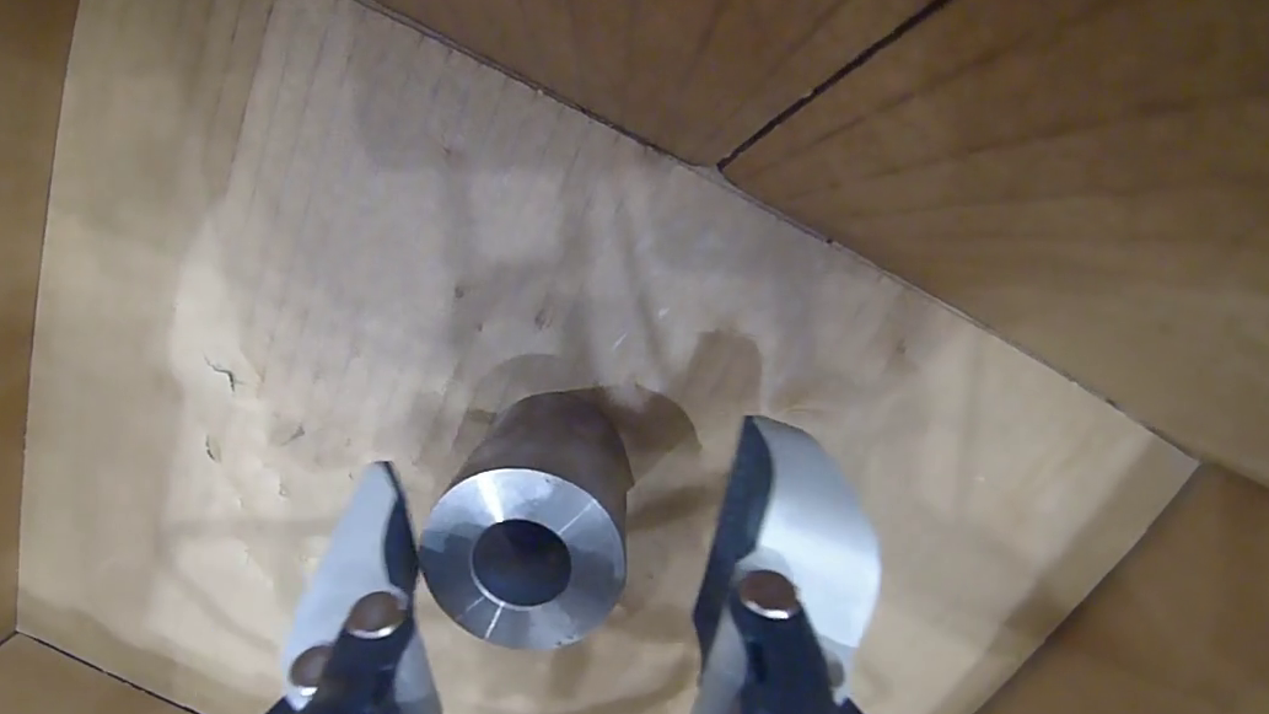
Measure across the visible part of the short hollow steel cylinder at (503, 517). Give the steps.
Actual size ≈ 3.3 cm
Edge pixels: (430, 513), (624, 525)
Apparent size = √((624 - 430)² + (525 - 513)²) = 194 px
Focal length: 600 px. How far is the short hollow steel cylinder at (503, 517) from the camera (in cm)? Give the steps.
Distance = focal length · actual size / apparent size = 600 · 3.3 / 194 = 10.2 cm
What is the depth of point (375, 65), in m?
0.12
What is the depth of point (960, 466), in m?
0.14
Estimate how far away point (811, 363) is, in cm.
13.9
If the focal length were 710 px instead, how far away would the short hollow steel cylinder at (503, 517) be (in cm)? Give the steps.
Distance = focal length · actual size / apparent size = 710 · 3.3 / 194 = 12.1 cm
